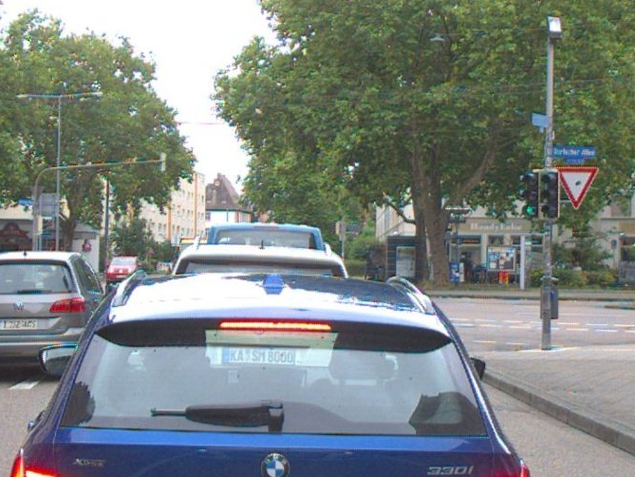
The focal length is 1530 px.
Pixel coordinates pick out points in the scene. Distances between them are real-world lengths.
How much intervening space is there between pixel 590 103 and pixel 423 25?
10070mm

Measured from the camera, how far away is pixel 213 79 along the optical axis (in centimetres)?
7465

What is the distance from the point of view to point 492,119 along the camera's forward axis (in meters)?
70.5

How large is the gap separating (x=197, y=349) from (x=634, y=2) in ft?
224

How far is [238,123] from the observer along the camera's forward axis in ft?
238

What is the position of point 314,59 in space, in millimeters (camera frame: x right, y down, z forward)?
(-156, -8188, 73715)

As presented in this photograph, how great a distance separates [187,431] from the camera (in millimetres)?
4261

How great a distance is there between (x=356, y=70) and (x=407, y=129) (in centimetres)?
440

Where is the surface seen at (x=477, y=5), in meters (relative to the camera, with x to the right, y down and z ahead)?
(7.03, -9.76, 67.51)

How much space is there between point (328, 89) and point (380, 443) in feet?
217

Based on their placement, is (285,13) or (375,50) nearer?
(285,13)

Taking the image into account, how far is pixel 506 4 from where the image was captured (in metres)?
67.9

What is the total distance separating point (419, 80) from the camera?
77.2 metres

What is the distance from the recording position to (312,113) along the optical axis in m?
69.7

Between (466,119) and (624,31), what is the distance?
26.2 ft

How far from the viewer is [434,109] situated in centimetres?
7053

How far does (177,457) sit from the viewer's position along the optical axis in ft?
14.0

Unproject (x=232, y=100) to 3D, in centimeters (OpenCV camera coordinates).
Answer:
(-400, -621, 7219)

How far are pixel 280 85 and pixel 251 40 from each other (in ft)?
13.2
